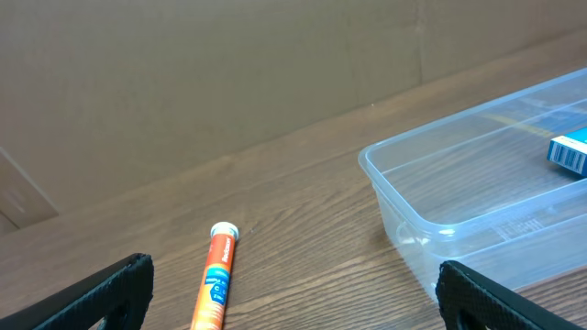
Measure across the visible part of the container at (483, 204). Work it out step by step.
Real span ≈ 15.7 cm
Edge pixels: (470, 109), (532, 283)
Apparent span = √((532 - 470)² + (283 - 109)²) = 185 px
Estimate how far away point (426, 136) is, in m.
0.286
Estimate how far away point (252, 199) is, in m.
0.451
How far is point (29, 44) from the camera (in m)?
0.472
